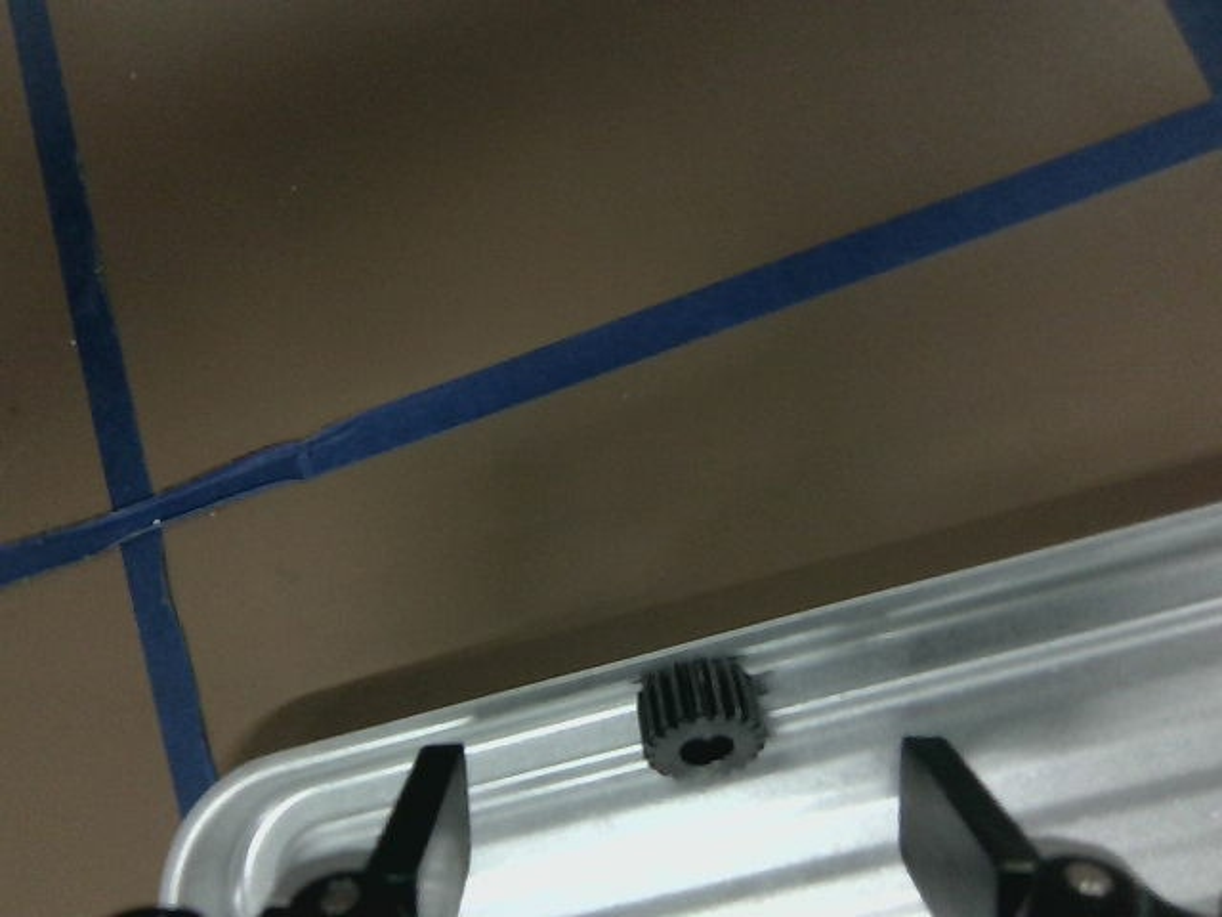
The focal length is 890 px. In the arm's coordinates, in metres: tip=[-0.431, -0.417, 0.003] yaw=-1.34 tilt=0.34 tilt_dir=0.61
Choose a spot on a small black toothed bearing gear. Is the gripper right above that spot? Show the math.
Small black toothed bearing gear: pixel (697, 705)
Spot straight below the gripper: (680, 778)
Gap right in the picture ≈ 0.004 m
Gap up in the picture ≈ 0.013 m
Picture right, in the arm's axes = (cos(yaw), sin(yaw)) = (cos(-1.34), sin(-1.34)) = (0.229, -0.973)
Picture up, in the arm's axes = (-sin(yaw), cos(yaw)) = (0.973, 0.229)
Move = gap right × picture right + gap up × picture up = 0.004 × (0.229, -0.973) + 0.013 × (0.973, 0.229) = (0.014, -0.001) m
New position = tip + move = (-0.431, -0.417) + (0.014, -0.001) = (-0.417, -0.418) m
Length of the move = √(0.014² + (-0.001)²) = 0.014 m
Lined up (within 0.02 m)? 0.014 < 0.02, so yes
